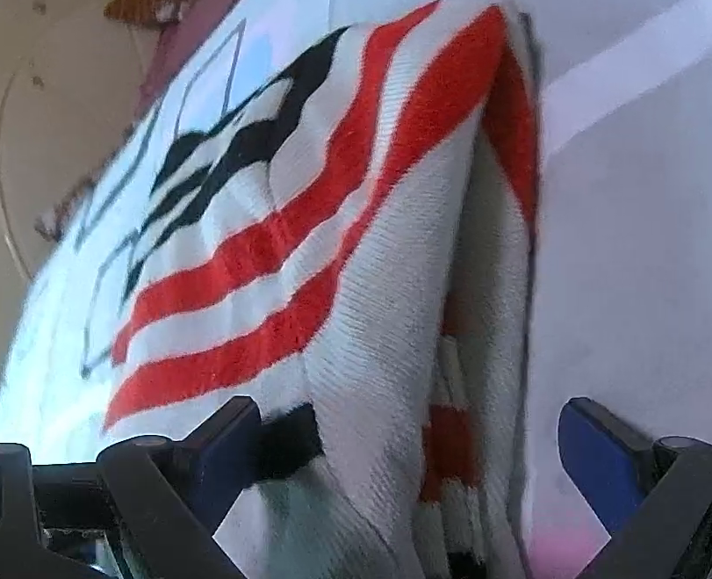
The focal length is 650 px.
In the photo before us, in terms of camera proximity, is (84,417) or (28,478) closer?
(28,478)

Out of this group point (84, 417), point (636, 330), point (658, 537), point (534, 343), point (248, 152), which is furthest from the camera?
point (84, 417)

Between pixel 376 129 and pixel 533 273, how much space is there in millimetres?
62

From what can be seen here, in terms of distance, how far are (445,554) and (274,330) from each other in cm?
8.0

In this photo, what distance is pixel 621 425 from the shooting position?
0.390 feet

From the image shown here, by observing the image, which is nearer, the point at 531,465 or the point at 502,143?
the point at 531,465

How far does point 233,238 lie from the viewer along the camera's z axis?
22.4cm

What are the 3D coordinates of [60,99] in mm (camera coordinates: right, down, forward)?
(-848, -521, 1668)

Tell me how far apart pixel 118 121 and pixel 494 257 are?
1.814 metres

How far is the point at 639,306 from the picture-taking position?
0.138m

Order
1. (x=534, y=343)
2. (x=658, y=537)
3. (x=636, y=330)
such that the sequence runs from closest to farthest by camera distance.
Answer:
(x=658, y=537)
(x=636, y=330)
(x=534, y=343)

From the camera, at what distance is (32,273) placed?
147.7 centimetres

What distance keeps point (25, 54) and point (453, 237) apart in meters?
1.885

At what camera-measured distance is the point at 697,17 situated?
0.464 feet

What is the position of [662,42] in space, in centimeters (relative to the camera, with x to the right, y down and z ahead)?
(8.0, -6.5, 15.0)

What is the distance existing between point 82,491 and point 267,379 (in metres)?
0.097

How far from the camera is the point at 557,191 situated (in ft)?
0.551

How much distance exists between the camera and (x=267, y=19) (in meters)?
0.420

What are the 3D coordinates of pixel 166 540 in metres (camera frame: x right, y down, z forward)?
(-0.022, 0.029, 0.070)

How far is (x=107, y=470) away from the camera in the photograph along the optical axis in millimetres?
87

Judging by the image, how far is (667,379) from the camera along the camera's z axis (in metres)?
0.127

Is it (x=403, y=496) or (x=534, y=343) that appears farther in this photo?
(x=534, y=343)
